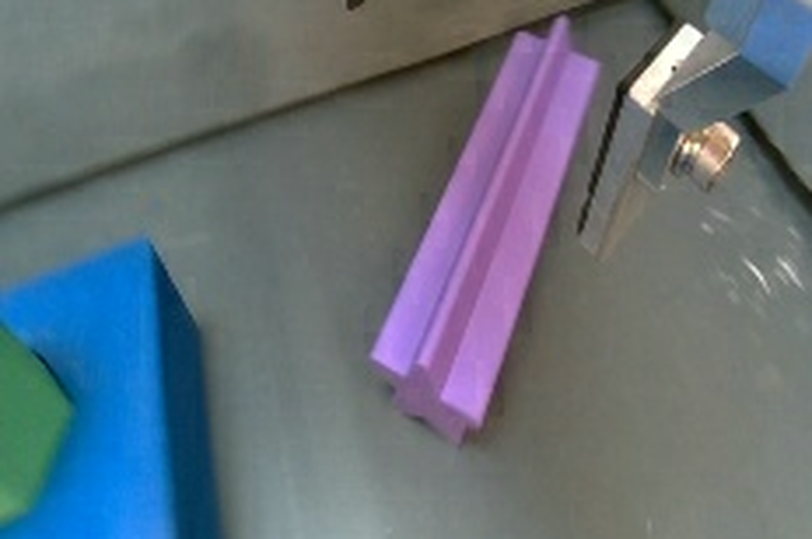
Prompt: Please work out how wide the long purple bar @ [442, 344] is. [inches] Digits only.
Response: 1.7

